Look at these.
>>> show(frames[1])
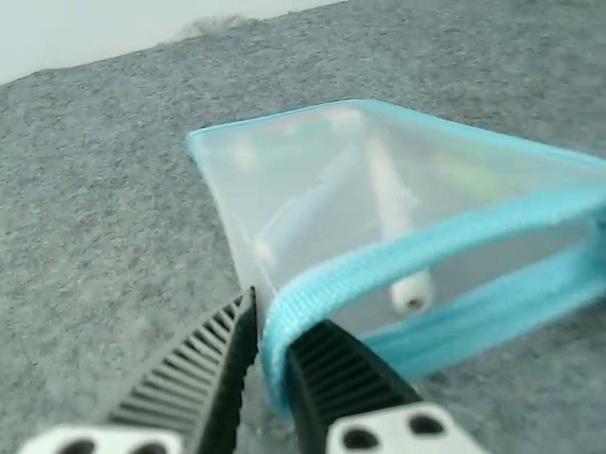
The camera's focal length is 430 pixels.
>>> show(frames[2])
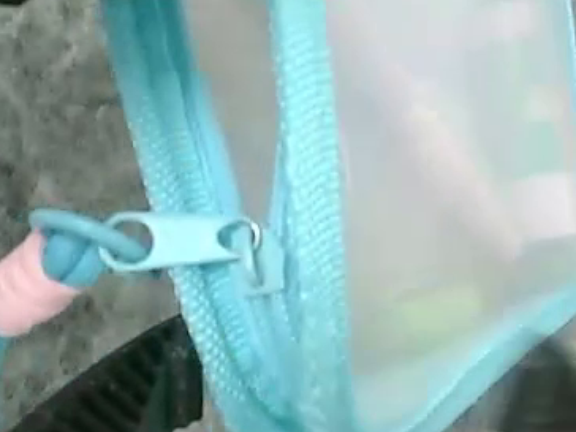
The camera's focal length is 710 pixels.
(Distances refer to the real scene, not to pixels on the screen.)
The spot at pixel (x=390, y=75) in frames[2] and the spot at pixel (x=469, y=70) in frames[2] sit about 1.4 inches from each other.
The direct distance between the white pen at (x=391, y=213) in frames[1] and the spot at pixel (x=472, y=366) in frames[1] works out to 3.0 inches.
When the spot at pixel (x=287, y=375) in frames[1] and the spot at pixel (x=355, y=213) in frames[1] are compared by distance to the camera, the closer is the spot at pixel (x=287, y=375) in frames[1].
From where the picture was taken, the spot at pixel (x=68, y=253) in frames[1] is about 9.0 inches away.
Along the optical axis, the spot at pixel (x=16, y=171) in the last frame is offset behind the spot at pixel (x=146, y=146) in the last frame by 3.3 inches.
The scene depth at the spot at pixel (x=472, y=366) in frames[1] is 6.8 inches.
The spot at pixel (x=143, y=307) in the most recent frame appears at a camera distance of 8.6 inches.
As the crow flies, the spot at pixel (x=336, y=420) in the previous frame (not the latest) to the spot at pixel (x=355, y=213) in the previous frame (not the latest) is 5.5 inches.
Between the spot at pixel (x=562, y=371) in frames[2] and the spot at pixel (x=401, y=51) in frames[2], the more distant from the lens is the spot at pixel (x=401, y=51) in frames[2].
